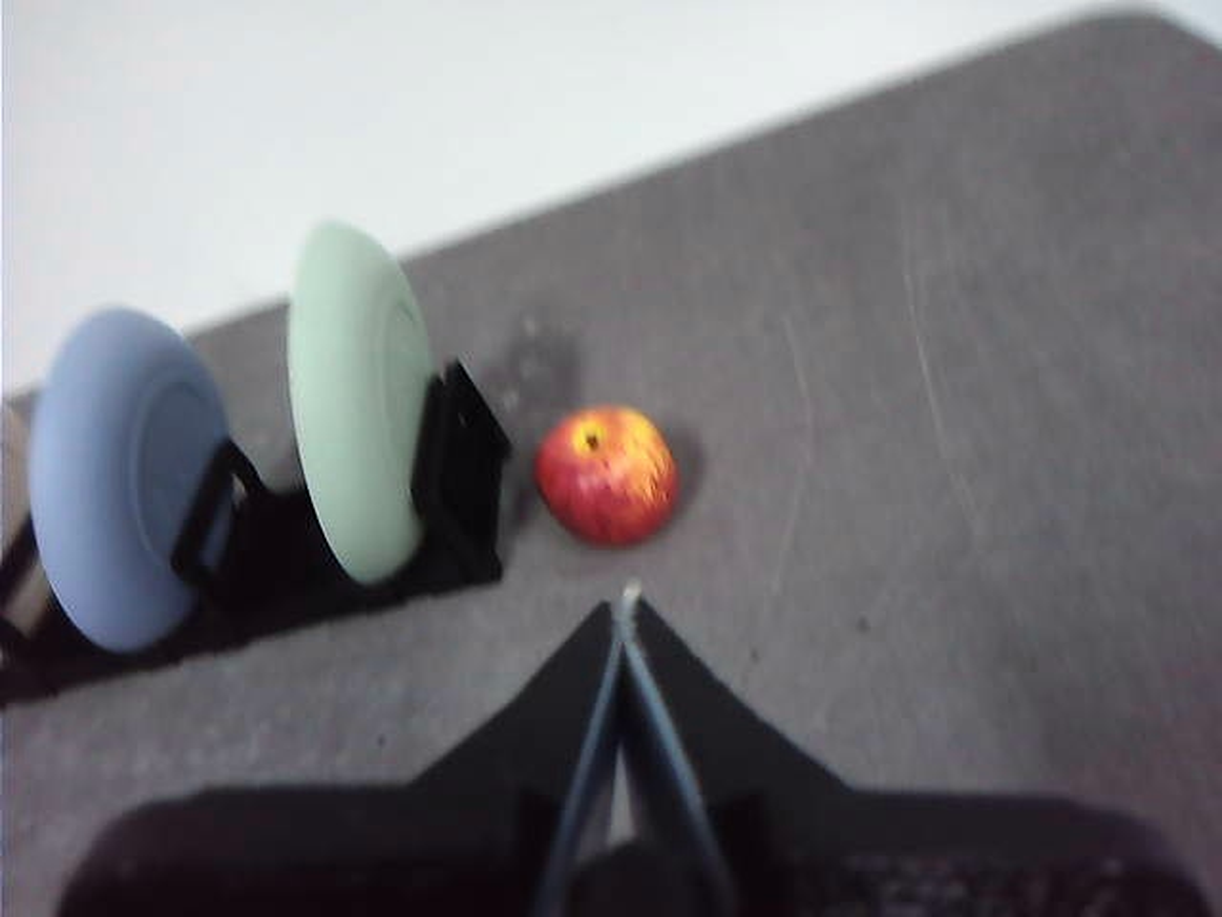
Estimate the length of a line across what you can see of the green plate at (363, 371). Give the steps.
Actual size: about 17.6 cm
Edge pixels: (361, 234), (361, 581)
Size in the image = 581 - 234 = 347 px
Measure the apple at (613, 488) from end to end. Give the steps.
Actual size: about 7.7 cm
Edge pixels: (576, 414), (640, 540)
Size in the image = sqrt((640 - 576)^2 + (540 - 414)^2) = 141 px
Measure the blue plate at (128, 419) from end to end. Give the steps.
Actual size: about 18.3 cm
Edge pixels: (87, 637), (153, 319)
Size in the image = sqrt((153 - 87)^2 + (637 - 319)^2) = 325 px
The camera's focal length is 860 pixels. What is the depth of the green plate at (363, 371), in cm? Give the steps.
Distance from the camera = focal length * actual size / size in the image = 860 * 17.6 / 347 = 43.6 cm
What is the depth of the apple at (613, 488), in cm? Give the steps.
Distance from the camera = focal length * actual size / size in the image = 860 * 7.7 / 141 = 47.0 cm
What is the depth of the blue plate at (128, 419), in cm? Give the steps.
Distance from the camera = focal length * actual size / size in the image = 860 * 18.3 / 325 = 48.4 cm
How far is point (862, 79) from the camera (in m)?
0.730
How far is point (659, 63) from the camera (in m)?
0.712
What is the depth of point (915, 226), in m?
0.586
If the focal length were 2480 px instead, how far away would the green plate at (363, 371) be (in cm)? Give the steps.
Distance from the camera = focal length * actual size / size in the image = 2480 * 17.6 / 347 = 125.8 cm
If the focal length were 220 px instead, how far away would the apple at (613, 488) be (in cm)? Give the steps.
Distance from the camera = focal length * actual size / size in the image = 220 * 7.7 / 141 = 12.0 cm
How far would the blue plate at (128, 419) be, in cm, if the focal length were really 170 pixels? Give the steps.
Distance from the camera = focal length * actual size / size in the image = 170 * 18.3 / 325 = 9.6 cm
